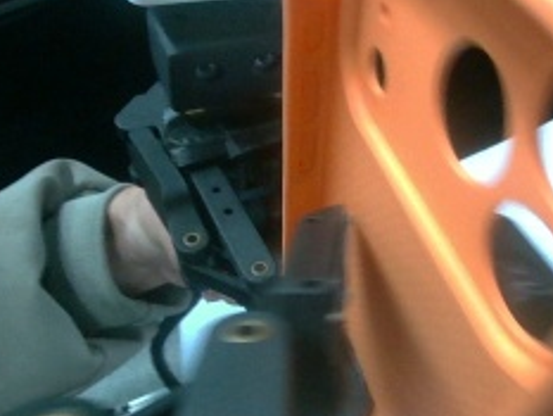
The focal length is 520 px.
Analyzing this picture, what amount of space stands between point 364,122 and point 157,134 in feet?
0.345

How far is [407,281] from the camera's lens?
72 millimetres

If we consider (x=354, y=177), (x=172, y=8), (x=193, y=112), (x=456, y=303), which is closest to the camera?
(x=456, y=303)

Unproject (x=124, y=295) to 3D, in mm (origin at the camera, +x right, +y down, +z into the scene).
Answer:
(-74, 44, 269)

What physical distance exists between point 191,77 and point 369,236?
4.07 inches

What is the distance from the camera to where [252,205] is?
181 millimetres

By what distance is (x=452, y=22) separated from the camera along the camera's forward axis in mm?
59

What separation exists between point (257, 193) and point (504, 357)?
124 millimetres

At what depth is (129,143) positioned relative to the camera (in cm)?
18.5

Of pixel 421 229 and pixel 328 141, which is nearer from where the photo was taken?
pixel 421 229

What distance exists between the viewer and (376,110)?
3.63 inches

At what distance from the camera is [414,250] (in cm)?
6.9

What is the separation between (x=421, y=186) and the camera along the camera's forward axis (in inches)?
2.79

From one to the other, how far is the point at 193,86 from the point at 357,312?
10.7 centimetres

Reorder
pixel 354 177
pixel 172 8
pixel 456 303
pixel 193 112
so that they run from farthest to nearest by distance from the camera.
pixel 193 112 > pixel 172 8 > pixel 354 177 > pixel 456 303

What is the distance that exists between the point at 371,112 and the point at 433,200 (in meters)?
0.033

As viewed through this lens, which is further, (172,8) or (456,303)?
(172,8)

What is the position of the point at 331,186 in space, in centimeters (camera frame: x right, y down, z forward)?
(1.1, -0.4, 9.9)

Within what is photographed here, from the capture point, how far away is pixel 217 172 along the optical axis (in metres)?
0.170

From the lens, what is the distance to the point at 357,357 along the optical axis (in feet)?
0.352

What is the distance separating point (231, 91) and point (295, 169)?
0.303ft

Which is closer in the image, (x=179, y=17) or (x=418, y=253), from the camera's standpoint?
(x=418, y=253)

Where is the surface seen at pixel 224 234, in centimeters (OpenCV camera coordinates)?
(-1.4, 0.7, 14.8)
